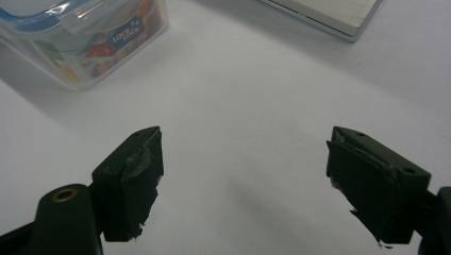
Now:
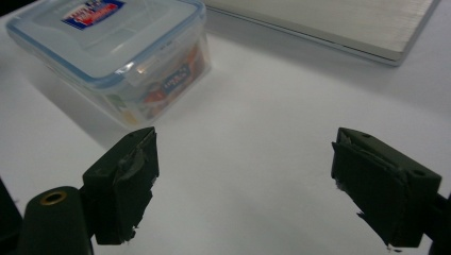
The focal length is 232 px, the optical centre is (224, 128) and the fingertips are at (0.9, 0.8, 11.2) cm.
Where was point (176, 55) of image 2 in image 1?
[125, 3]
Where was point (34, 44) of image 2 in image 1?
out of view
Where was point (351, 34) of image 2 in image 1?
[314, 5]
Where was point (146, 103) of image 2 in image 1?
[89, 58]
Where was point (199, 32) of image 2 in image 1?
out of view
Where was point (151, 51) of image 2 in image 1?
out of view
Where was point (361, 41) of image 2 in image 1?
[323, 13]
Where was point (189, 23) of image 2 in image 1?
out of view
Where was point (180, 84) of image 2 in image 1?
[131, 40]
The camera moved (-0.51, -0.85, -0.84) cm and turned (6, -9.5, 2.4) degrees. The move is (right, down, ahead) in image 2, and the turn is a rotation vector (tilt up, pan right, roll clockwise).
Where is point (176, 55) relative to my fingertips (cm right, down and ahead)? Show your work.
Same point in image 1: (125, 3)
Lens distortion: small
Without the rotation = (125, 3) rotated by (-6, 9.5, -2.4) degrees = (167, 41)
Disparity in y = 41 - 55 = -14 px
Pixels from centre = 41 - 128 = -87 px
Depth = (focal length * move down - pixels from centre * move ahead) / disparity = (232 * (-0.85) - (-87) * (-0.84)) / (-14) = (-197.2 - 73.08) / (-14) = -270.28 / (-14) = 19.3 cm
Right of the camera = (x - centre x) * depth / focal length = (176 - 224) * 19.3 / 232 = -4.0 cm
Down from the camera = (y - centre y) * depth / focal length = (55 - 128) * 19.3 / 232 = -6.1 cm
Offset = (right, down, depth) - fingertips = (-4.0, -6.1, 19.3) - (0.9, 0.8, 11.2) = (-4.9, -6.9, 8.1) cm
Is that point where the fingertips would close? no
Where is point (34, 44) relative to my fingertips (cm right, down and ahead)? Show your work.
Same point in image 1: out of view, so can't triangulate
Depth by eye ≈ 20.3 cm
Right of the camera ≈ -16.8 cm
Down from the camera ≈ -7.5 cm
Offset = (right, down, depth) - fingertips = (-16.8, -7.5, 20.3) - (0.9, 0.8, 11.2) = (-17.7, -8.3, 9.1) cm
Is that point where the fingertips would close? no
